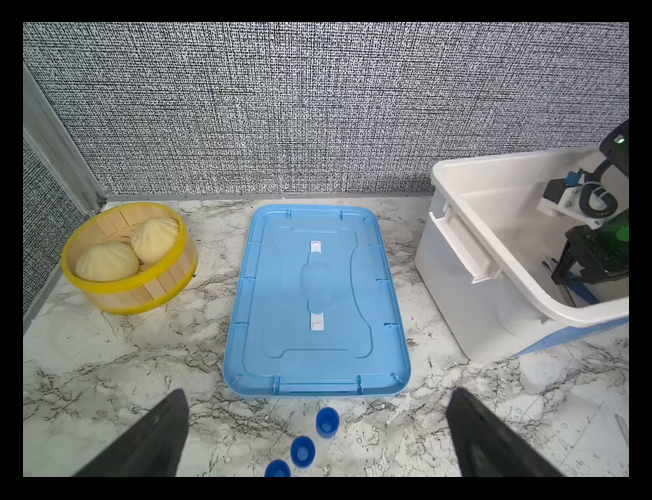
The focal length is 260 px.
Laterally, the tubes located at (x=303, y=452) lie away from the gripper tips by 0.3 inches left.
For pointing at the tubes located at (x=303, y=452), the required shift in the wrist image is down.
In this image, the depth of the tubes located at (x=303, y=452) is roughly 6.7 inches.
